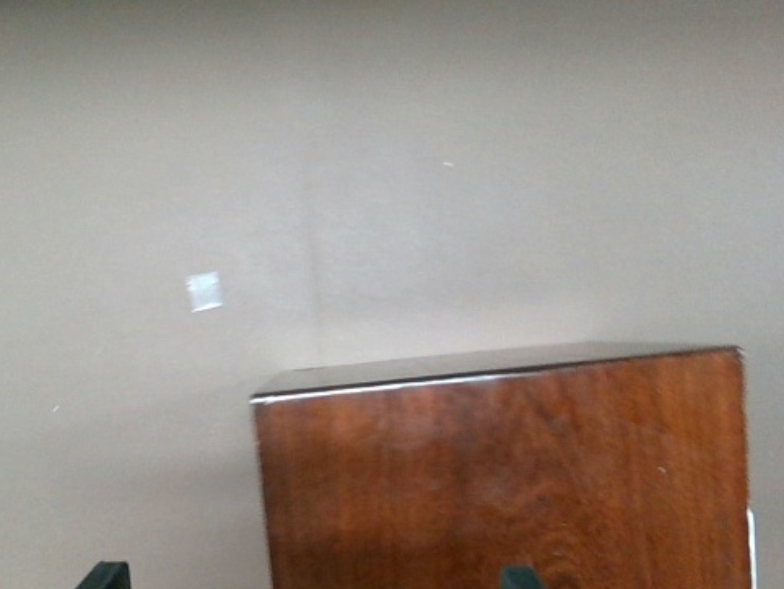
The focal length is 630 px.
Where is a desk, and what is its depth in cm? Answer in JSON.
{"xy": [25, 236], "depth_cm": 53.8}
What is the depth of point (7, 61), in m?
0.526
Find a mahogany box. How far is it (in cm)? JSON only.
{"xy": [505, 537], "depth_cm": 33.6}
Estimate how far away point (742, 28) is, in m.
0.503
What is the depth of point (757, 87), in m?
0.506
